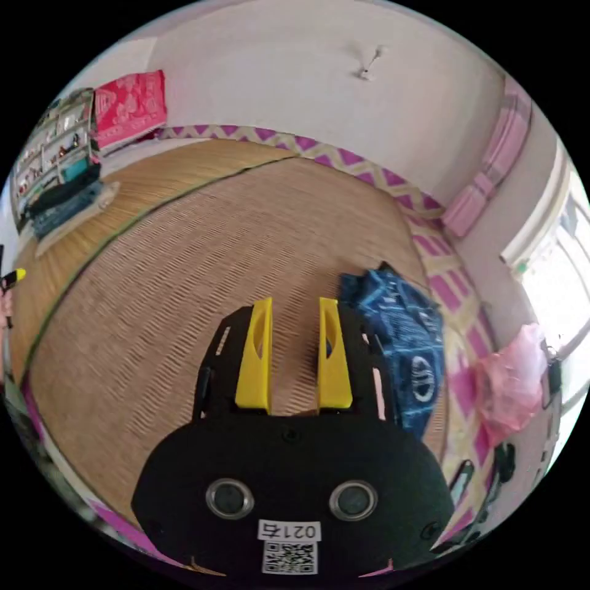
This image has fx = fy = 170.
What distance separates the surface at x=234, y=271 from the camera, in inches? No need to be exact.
14 in

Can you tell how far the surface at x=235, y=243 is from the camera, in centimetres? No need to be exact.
40 cm

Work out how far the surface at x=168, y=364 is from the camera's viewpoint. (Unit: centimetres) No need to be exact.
21 cm

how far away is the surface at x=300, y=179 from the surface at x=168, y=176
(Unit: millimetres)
686 mm

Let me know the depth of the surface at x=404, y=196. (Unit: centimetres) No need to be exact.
122 cm

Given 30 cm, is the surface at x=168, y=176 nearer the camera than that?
no

